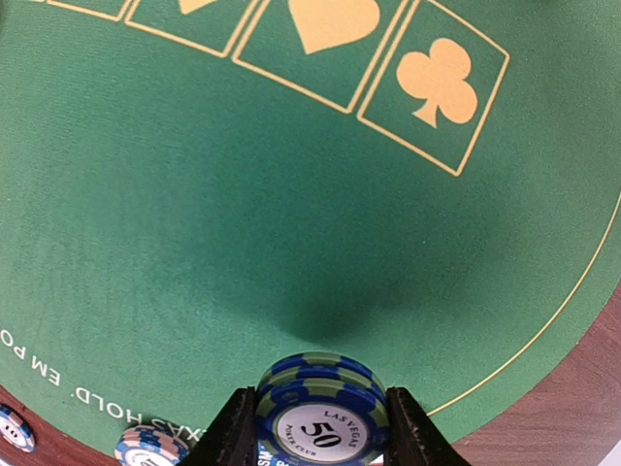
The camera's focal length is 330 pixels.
(1) From this vantage point, how far off is the spot at (477, 349), in mm? Roughly is fine. Digits only.
Solution: 132
(2) What's the extra depth of the spot at (559, 177) beyond the spot at (316, 425), in mm? Roughly is fine. Digits only.
Solution: 35
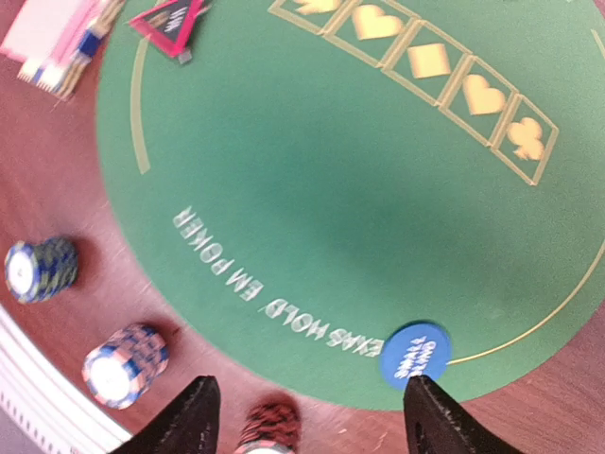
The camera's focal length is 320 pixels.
(3) From this vantage point, how far off is the spot at (216, 316), in mm? Roughly is fine. Digits only.
Solution: 195
(4) What's the extra depth of the spot at (534, 246) beyond the spot at (188, 432), in mm? Roughly is fine. Digits only.
Solution: 119
